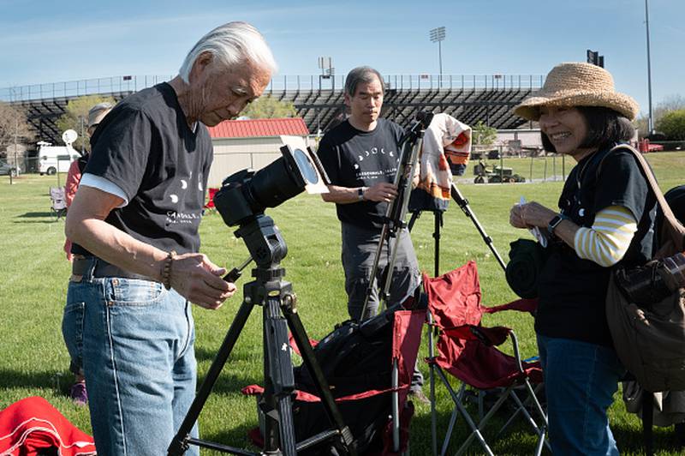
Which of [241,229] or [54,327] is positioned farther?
[54,327]

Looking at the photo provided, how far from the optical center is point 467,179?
3828cm

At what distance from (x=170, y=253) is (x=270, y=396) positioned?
558 millimetres

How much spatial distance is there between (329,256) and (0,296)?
5002 millimetres

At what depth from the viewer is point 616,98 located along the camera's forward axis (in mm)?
2705

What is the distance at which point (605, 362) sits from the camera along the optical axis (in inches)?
103

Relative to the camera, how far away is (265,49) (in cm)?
229

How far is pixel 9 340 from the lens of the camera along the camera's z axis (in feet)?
21.6

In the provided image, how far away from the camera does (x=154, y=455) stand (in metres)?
2.24

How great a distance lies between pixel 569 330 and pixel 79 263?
1862mm

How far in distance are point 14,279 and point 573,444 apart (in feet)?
31.2

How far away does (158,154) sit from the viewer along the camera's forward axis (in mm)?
2168

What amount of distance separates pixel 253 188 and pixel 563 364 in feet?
4.72

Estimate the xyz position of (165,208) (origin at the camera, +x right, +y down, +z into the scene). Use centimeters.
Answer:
(-60, -6, 225)

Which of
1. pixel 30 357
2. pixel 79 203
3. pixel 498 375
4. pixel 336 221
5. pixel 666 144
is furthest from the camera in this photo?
pixel 666 144

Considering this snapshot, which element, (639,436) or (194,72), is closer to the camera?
(194,72)

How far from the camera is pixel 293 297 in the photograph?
7.16 ft

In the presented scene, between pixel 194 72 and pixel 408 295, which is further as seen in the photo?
pixel 408 295

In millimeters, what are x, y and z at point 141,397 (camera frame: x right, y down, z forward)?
(-665, 560, 2211)

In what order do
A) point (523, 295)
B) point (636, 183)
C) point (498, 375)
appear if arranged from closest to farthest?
point (636, 183), point (523, 295), point (498, 375)

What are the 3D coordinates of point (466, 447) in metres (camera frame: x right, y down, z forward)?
(0.67, 1.19, 3.61)

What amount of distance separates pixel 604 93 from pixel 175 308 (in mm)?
1897

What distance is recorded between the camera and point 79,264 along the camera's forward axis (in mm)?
2299
